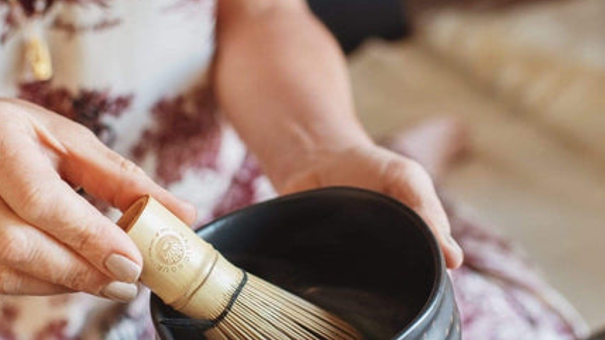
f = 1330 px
the bamboo whisk distance from viewpoint ... 20.3 inches
the gold pendant estimated length ... 1.0 inches
the gold pendant width ... 0.5 inches
distance camera to the gold pendant ... 29.1 inches
